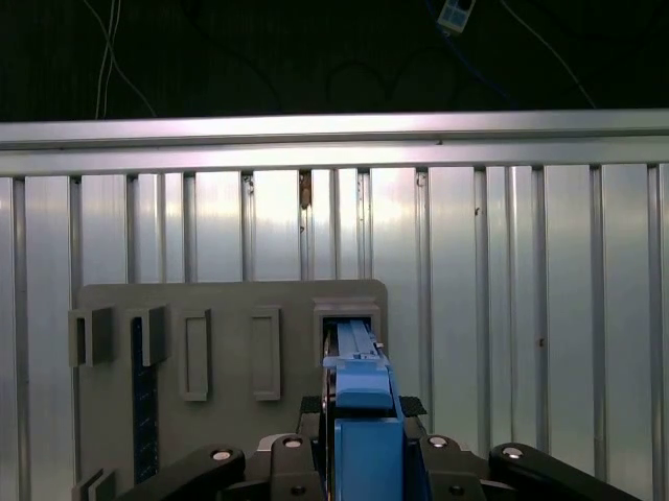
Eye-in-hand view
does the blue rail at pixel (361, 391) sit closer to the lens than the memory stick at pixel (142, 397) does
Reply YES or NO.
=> YES
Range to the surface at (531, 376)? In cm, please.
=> 28.6 cm
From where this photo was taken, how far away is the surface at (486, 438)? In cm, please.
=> 28.6 cm
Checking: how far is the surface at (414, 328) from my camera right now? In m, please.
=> 0.285 m
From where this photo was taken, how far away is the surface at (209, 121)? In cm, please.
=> 28.5 cm
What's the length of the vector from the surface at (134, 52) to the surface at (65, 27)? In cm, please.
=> 20.7 cm
